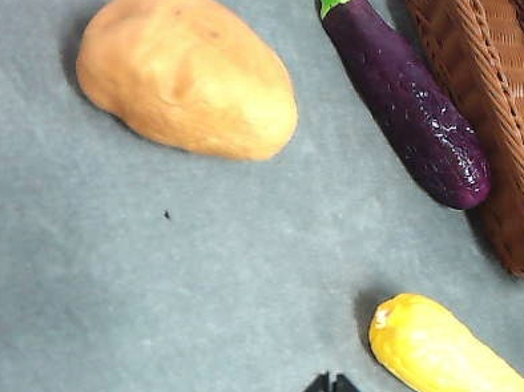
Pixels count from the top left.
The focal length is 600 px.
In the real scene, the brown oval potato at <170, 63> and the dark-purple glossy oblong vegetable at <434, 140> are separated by 0.169 m, point to point.
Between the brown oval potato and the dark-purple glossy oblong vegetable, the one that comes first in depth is the brown oval potato.
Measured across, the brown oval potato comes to 0.062 m.
